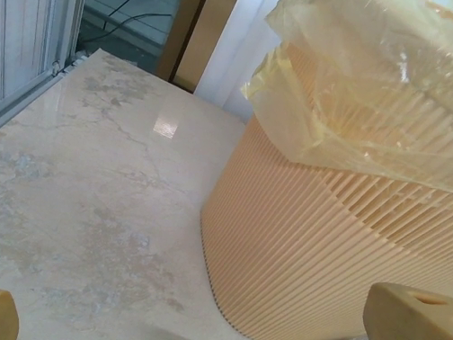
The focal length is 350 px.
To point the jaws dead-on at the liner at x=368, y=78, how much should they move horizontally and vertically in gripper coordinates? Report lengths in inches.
Go 3.8 in right and 1.4 in up.
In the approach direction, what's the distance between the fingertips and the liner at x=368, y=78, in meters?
Approximately 0.121 m.
